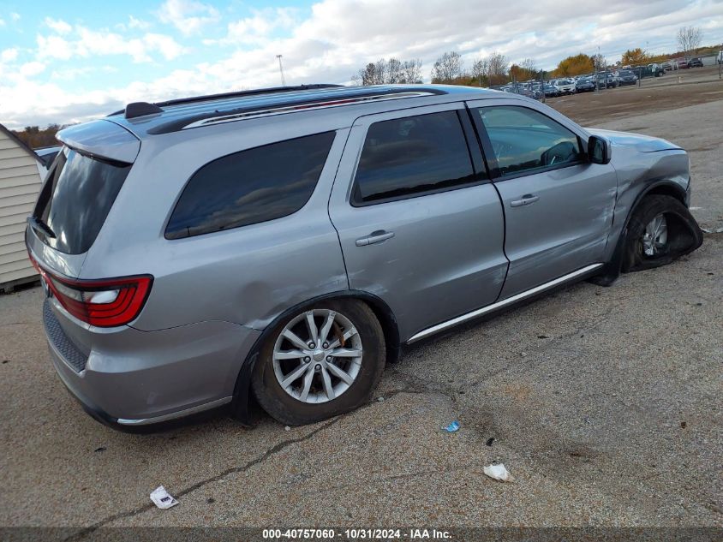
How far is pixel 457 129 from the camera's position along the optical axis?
383cm

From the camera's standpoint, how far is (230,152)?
3.03 metres

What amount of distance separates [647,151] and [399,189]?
2488 mm

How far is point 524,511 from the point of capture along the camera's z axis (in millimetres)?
2567

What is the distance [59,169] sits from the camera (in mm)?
3411

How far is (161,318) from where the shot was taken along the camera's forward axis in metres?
2.75

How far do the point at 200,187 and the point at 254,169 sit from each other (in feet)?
1.03

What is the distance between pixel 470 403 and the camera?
3.46 metres

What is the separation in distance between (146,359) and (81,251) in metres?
0.59

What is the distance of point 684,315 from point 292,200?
2997 mm

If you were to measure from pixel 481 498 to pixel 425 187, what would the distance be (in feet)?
5.99

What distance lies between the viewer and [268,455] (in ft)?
10.3

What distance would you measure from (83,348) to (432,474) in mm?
1819

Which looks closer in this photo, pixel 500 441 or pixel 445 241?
pixel 500 441

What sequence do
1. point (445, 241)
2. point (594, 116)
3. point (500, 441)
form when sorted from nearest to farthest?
point (500, 441) < point (445, 241) < point (594, 116)

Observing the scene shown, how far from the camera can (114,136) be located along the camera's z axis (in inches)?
119

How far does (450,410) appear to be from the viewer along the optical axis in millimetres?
3411

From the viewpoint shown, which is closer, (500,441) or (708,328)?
(500,441)

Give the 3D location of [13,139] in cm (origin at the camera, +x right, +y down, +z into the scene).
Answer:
(-440, -167, 744)

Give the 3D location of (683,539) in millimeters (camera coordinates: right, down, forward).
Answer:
(1270, 1058, 2327)

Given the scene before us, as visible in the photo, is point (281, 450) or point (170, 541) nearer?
point (170, 541)

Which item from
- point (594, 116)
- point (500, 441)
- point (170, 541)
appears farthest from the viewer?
point (594, 116)

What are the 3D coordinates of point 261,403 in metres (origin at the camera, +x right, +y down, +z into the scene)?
(-0.54, 0.72, 3.21)
